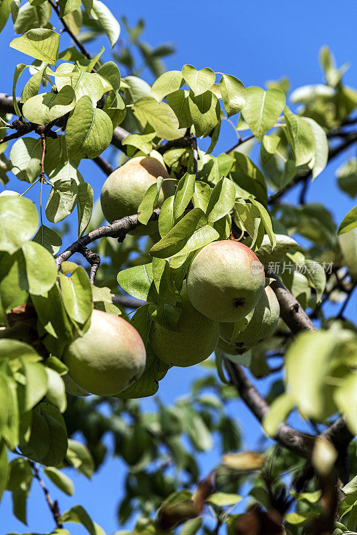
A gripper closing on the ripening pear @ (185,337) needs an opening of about 68mm.
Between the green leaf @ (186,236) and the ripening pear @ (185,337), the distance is 94mm.
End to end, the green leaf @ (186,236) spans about 58mm.
